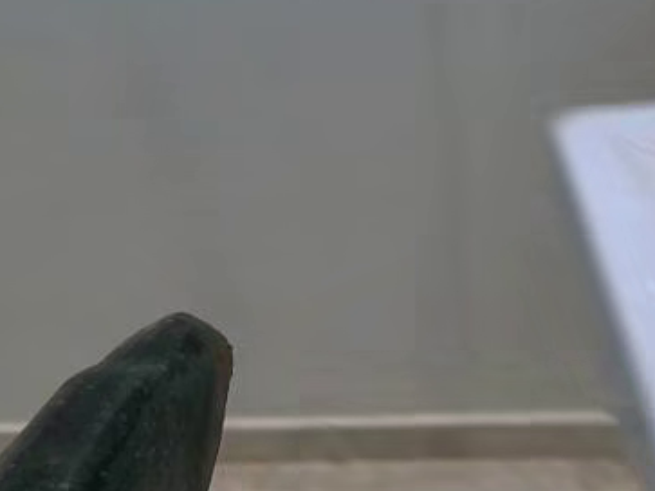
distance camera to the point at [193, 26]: 87.5 centimeters
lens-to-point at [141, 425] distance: 7.4 centimeters
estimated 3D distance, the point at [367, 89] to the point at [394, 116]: 4.4 centimeters
